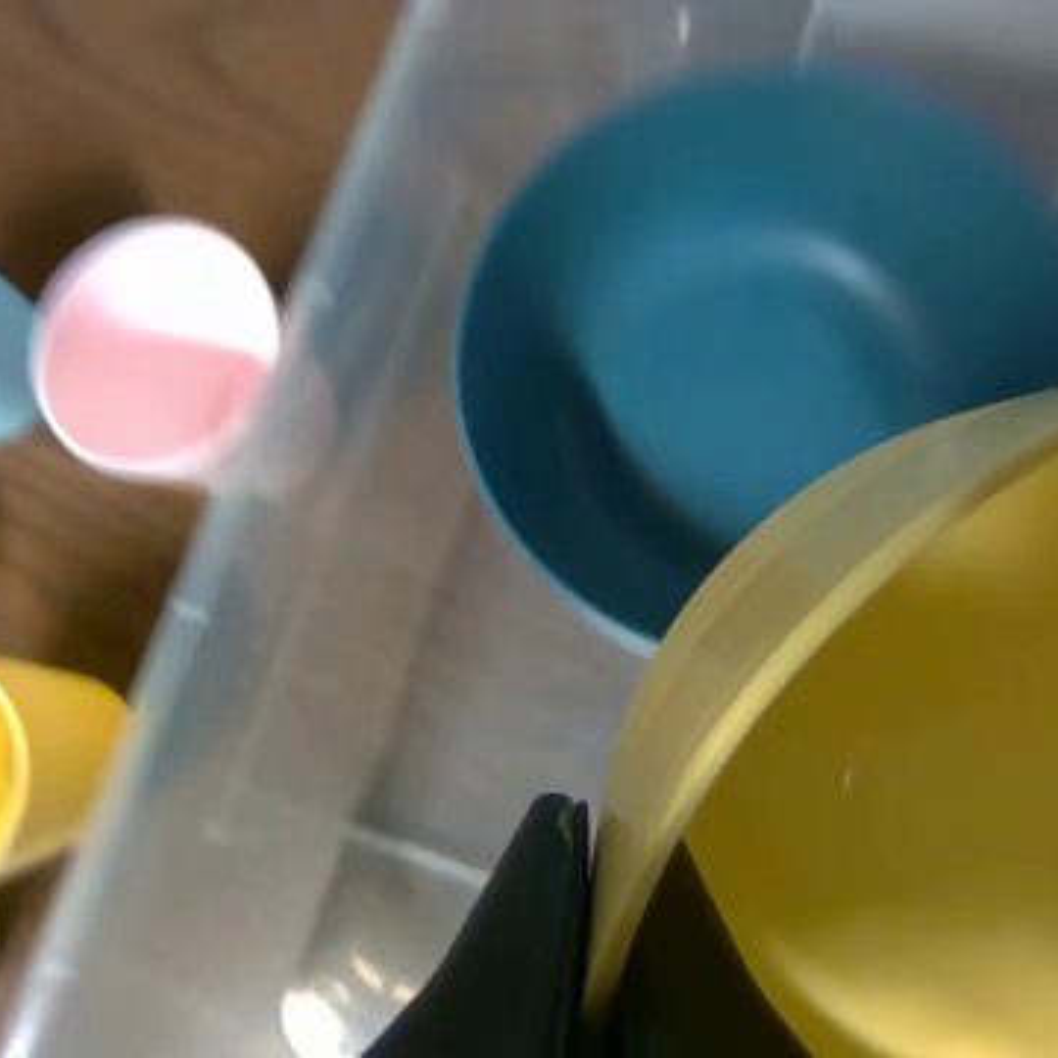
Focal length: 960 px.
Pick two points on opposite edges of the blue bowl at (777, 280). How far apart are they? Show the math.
Physical span ≈ 16.1 cm
Edge pixels: (479, 474), (1004, 151)
Span in the image = sqrt((1004 - 479)^2 + (474 - 151)^2) = 616 px
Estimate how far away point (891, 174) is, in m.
0.267
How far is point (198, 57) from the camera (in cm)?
39.4
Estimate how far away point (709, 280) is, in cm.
30.2
